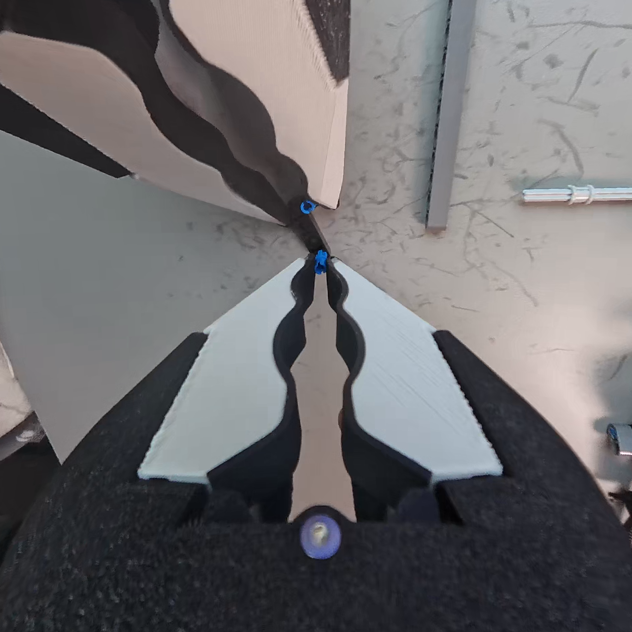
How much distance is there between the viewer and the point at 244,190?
4.93 inches

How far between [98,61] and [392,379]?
9.1 cm

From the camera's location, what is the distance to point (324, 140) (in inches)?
4.03

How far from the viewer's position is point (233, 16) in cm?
7.0

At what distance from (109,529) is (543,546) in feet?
0.211

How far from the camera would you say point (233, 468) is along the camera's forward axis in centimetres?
6.6

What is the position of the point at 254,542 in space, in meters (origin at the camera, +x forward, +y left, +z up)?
(0.053, 0.008, -0.031)

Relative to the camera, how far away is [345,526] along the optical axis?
0.180 ft

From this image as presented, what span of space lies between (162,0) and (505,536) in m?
0.109

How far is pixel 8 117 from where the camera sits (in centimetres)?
8.5

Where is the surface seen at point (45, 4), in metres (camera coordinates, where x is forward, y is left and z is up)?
(0.071, 0.053, 0.061)

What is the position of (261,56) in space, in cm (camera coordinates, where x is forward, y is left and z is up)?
(7.8, 1.2, 5.6)

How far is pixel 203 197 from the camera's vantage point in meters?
0.121

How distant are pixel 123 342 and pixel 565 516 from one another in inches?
7.94

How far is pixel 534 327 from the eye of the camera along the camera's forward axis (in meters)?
0.172

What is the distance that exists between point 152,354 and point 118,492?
15.1 centimetres

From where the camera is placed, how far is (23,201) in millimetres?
169
